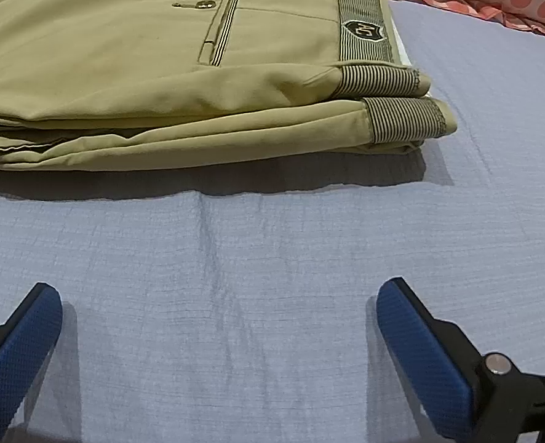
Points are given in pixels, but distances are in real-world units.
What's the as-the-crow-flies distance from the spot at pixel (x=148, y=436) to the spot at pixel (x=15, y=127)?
0.118 metres
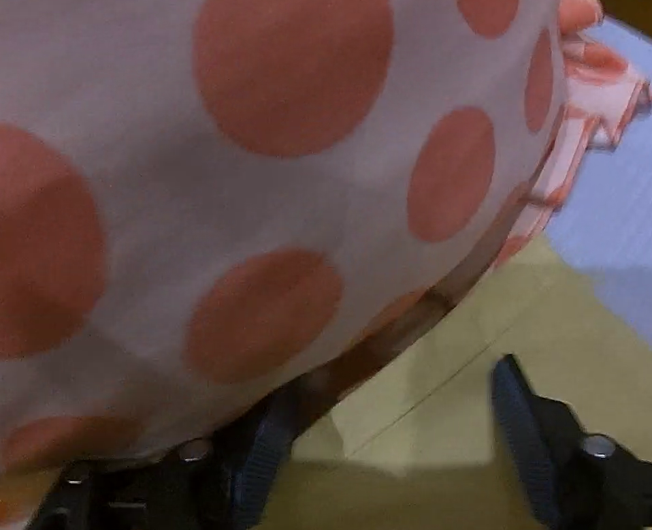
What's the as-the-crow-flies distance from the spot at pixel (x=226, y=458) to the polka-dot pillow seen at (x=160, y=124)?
0.065 metres
